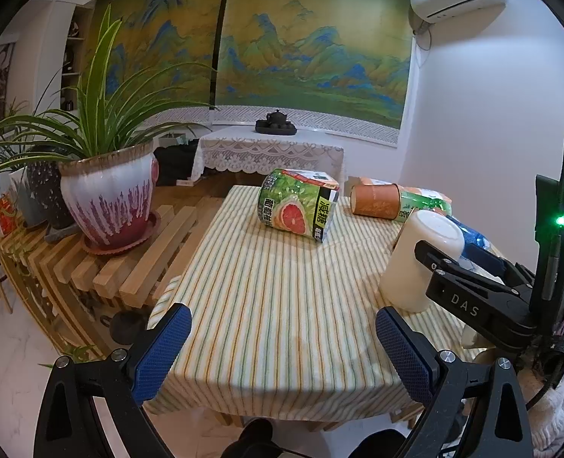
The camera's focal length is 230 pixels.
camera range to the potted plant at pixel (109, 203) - 9.2 in
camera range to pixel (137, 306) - 9.3 in
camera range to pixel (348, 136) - 65.9 in
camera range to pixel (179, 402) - 6.6 in
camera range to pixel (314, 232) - 12.0 in
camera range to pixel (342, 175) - 42.9 in
